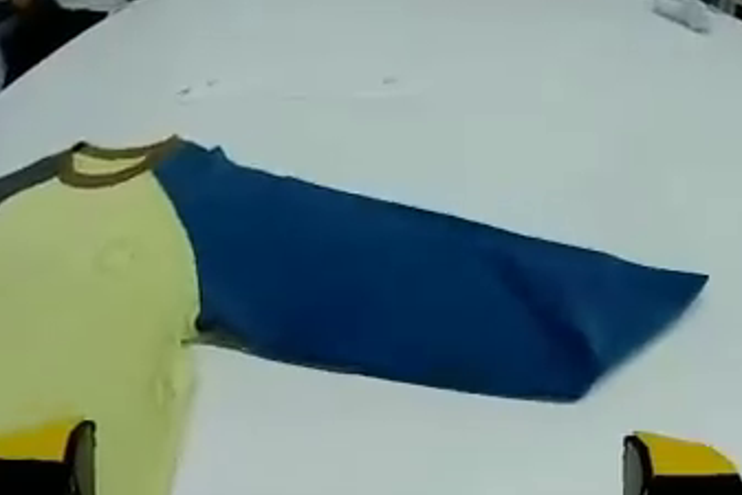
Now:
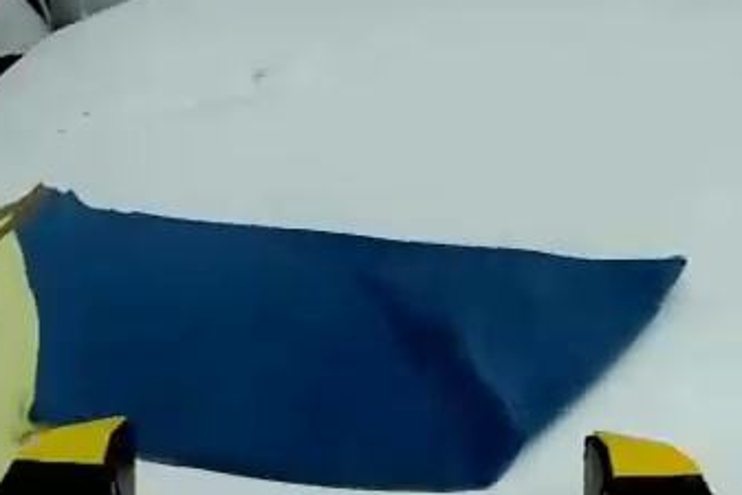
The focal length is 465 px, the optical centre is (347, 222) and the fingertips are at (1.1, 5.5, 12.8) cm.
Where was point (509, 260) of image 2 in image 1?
[584, 257]
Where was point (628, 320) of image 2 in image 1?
[660, 312]
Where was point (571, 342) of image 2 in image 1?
[613, 324]
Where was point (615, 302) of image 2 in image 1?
[652, 299]
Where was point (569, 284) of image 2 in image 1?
[623, 281]
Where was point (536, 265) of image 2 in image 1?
[602, 263]
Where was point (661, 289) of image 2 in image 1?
[685, 296]
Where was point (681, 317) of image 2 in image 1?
[697, 321]
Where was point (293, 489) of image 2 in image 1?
[400, 399]
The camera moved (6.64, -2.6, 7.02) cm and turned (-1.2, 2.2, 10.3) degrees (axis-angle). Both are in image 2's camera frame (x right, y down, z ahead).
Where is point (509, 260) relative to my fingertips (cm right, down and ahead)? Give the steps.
Same point in image 1: (584, 257)
Lens distortion: too large to triangulate
Depth ≈ 19.3 cm
Right of the camera ≈ 7.0 cm
Down from the camera ≈ 1.6 cm
Offset = (right, down, depth) - fingertips = (7.0, 1.6, 19.3) - (1.1, 5.5, 12.8) = (5.9, -3.9, 6.5) cm
Between the fingers? no
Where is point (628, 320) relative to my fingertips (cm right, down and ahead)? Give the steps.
Same point in image 1: (660, 312)
Lens distortion: too large to triangulate
Depth ≈ 15.7 cm
Right of the camera ≈ 11.1 cm
Down from the camera ≈ 3.8 cm
Offset = (right, down, depth) - fingertips = (11.1, 3.8, 15.7) - (1.1, 5.5, 12.8) = (10.0, -1.7, 2.9) cm
Between the fingers? no
